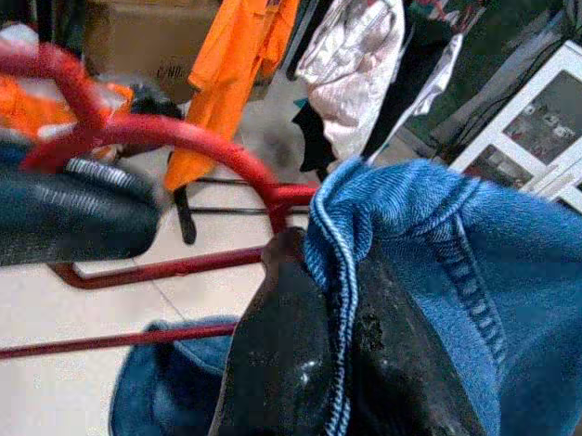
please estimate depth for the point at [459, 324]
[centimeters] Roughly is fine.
11
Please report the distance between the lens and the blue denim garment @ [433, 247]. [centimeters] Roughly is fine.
9
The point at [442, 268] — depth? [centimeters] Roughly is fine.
10
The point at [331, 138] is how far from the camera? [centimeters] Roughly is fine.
102
